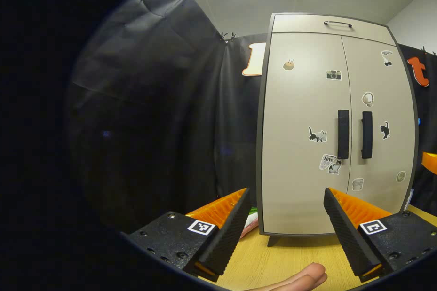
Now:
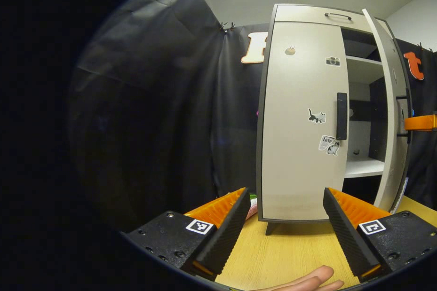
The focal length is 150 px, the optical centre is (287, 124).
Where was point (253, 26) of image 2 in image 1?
[254, 36]
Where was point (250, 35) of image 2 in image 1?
[251, 46]
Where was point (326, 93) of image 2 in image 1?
[326, 109]
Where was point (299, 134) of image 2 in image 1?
[299, 153]
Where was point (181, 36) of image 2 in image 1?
[180, 50]
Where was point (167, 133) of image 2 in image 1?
[169, 148]
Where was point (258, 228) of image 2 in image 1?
[259, 240]
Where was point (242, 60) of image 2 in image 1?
[243, 73]
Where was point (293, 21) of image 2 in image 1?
[291, 32]
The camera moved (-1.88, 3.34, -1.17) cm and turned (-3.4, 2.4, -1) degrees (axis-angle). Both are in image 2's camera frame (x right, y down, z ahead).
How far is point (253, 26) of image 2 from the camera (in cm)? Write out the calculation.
Match in image 1: (254, 36)
Lens distortion: too large to triangulate
Depth ≈ 83.6 cm
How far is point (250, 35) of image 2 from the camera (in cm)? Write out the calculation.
Match in image 1: (251, 46)
Lens distortion: too large to triangulate
Depth ≈ 82.9 cm
